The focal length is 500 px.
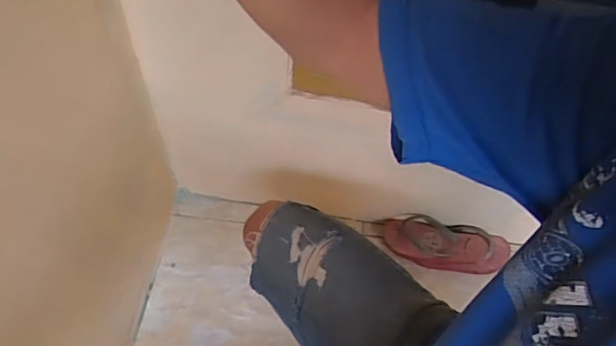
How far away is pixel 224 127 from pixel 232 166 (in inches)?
3.86

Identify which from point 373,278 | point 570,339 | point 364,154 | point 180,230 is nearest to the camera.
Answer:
point 570,339

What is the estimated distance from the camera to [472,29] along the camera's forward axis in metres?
0.312

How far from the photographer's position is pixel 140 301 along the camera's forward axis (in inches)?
36.43

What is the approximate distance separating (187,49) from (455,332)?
1.863 feet

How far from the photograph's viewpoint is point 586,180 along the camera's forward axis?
28.4cm

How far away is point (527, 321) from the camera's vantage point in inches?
11.51

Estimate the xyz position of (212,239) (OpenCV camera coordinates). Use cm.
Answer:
(-19.2, 13.4, 100.2)

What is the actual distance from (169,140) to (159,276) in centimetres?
26.5

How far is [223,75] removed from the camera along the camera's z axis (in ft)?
2.580

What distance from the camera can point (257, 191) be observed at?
100.0cm

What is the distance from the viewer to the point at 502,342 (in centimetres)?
30.9

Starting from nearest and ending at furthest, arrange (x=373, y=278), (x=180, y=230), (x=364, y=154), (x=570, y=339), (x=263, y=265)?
1. (x=570, y=339)
2. (x=373, y=278)
3. (x=263, y=265)
4. (x=364, y=154)
5. (x=180, y=230)

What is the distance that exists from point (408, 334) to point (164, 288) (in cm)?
52.2

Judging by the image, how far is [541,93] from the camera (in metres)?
0.267

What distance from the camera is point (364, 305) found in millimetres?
624

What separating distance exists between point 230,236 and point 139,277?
0.615ft

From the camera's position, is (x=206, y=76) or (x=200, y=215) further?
(x=200, y=215)

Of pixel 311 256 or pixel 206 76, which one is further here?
pixel 206 76

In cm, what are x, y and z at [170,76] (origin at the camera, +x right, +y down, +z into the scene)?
(-22.1, -15.4, 79.8)

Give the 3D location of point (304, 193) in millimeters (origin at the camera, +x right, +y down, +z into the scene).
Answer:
(-6, 41, 997)

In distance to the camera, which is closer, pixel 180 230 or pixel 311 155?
pixel 311 155

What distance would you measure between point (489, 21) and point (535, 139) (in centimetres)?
8.3
